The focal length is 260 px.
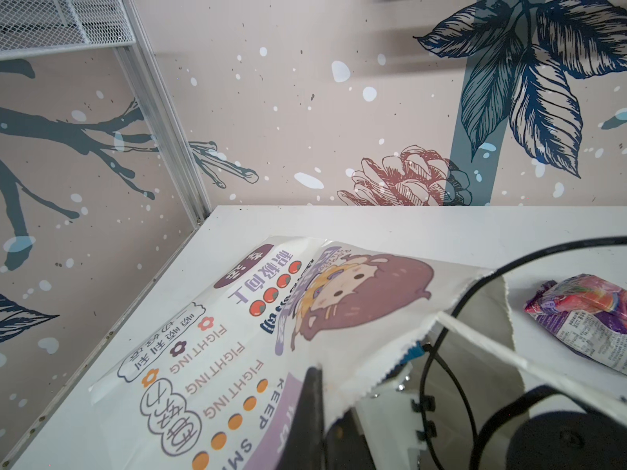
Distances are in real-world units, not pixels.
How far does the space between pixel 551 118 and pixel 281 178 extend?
0.50 m

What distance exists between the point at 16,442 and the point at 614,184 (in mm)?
979

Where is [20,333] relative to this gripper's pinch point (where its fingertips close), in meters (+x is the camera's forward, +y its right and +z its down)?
(0.246, -0.369, 0.067)

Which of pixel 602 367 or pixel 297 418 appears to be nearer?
pixel 297 418

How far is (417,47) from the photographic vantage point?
0.41 m

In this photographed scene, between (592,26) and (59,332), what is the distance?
855 mm

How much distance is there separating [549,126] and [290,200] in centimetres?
49.3

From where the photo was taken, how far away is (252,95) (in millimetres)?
491

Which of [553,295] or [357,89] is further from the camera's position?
[357,89]

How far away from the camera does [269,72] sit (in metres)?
0.46

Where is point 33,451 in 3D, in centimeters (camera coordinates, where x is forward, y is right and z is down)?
(28.5, -29.1, 21.0)

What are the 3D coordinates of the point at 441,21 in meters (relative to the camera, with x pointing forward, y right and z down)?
(0.384, 0.191, -0.299)

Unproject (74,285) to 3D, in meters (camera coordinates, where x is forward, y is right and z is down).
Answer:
(0.400, -0.353, 0.070)

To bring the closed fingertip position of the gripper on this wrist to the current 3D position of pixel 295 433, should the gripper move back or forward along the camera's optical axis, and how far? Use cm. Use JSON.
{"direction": "back", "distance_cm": 2.9}

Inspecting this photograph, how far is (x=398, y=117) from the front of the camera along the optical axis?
0.47m

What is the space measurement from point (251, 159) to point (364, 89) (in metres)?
0.26

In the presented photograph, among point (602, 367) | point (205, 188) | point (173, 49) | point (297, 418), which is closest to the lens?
point (297, 418)

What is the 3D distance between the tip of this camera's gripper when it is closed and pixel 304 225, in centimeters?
43.9

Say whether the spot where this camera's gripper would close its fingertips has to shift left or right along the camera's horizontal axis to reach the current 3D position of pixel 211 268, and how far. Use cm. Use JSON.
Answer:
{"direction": "left", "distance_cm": 18.1}

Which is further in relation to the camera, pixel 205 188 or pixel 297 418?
pixel 205 188

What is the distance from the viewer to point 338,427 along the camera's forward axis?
0.07 m

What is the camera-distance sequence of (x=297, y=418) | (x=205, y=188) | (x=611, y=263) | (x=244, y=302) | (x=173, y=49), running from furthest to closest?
(x=205, y=188) > (x=173, y=49) > (x=611, y=263) > (x=244, y=302) > (x=297, y=418)

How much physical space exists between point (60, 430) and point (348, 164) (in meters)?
0.54

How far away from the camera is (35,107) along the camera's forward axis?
0.35m

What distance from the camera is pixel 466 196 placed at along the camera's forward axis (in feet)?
1.72

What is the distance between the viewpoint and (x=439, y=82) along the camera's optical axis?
42.8cm

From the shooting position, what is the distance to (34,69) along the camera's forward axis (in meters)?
0.34
